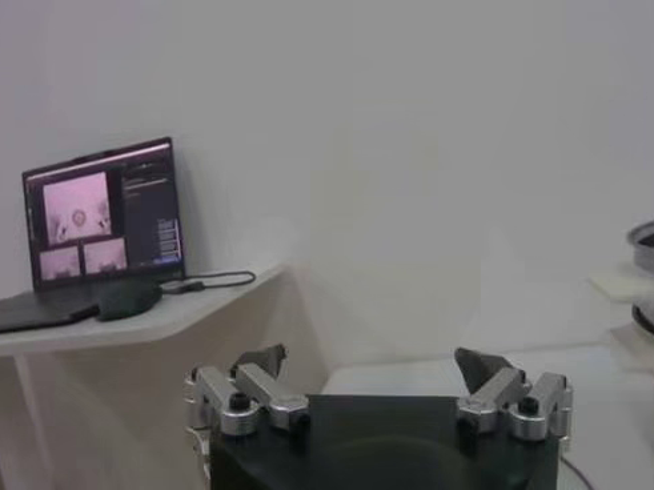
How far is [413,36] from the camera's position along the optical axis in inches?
26.83

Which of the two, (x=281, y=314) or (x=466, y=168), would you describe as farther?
(x=281, y=314)

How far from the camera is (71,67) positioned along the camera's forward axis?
88.3cm

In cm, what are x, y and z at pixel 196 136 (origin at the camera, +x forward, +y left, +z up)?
(82.1, 23.8, 19.9)

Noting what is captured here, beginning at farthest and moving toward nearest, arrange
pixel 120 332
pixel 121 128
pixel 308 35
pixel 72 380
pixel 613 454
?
pixel 72 380 → pixel 121 128 → pixel 308 35 → pixel 120 332 → pixel 613 454

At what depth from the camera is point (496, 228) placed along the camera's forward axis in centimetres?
68.0

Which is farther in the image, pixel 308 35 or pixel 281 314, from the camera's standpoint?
pixel 281 314

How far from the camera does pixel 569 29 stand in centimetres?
61.5

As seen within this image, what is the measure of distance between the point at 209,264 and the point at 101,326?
1.053 ft

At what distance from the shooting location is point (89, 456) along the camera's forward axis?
1.017 m

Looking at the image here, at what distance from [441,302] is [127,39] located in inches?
29.48

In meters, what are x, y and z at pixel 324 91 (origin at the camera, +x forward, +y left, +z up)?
(0.737, 0.003, 0.258)

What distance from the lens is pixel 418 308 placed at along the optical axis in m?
0.736

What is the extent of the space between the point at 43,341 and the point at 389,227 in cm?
50.5

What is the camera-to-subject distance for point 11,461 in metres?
0.847

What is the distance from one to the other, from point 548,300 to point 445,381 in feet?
0.686

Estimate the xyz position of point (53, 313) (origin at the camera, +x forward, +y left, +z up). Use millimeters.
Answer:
(622, 374, -94)

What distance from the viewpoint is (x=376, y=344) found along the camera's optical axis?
0.769 m

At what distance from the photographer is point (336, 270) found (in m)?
0.773

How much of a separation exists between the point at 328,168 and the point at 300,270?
0.189 metres

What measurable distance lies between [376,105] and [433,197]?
0.177 metres

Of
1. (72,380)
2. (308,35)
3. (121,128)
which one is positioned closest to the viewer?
(308,35)
